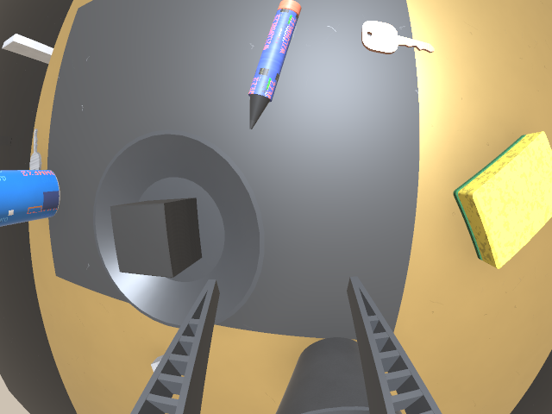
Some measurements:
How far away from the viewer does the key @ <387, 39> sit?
about 14.8 cm
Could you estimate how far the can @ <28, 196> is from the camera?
about 16.3 cm
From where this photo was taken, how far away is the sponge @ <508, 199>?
about 12.4 cm
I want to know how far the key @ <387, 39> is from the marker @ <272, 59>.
about 8.7 cm
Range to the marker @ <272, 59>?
about 15.0 cm
